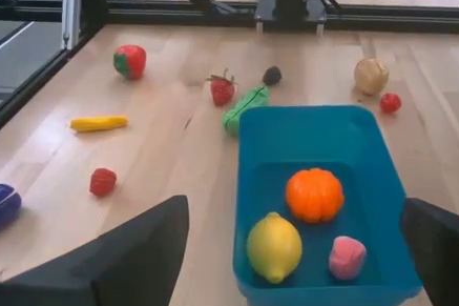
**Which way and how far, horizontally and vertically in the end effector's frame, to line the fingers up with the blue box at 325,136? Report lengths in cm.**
5.4 centimeters to the right, then 4.0 centimeters down

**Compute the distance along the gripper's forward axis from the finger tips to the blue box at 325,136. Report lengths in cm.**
24.7 centimeters

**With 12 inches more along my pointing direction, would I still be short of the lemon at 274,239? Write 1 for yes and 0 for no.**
0

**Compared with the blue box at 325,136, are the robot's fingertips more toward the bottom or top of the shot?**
bottom

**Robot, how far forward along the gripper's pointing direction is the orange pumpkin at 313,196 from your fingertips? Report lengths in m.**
0.173 meters

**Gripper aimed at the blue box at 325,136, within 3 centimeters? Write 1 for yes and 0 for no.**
0

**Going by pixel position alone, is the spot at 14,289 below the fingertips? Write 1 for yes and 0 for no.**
1

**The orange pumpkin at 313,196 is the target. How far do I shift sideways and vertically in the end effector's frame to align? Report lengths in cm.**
3.4 centimeters to the right, then 7.3 centimeters down

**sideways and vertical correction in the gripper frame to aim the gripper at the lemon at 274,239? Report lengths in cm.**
0.1 centimeters to the left, then 8.6 centimeters down

